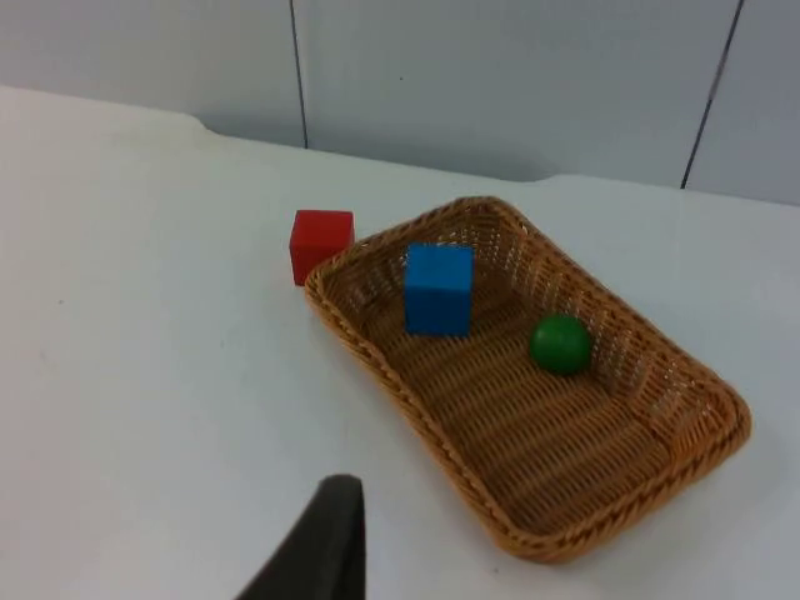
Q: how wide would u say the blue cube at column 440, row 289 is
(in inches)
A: 1.9in.
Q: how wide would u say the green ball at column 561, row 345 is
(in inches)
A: 1.7in.
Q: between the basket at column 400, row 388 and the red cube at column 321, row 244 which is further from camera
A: The red cube.
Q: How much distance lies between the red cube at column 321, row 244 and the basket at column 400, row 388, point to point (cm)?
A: 17.8cm.
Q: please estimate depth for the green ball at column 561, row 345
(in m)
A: 0.546m.
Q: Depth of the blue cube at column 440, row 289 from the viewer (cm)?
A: 55.5cm.
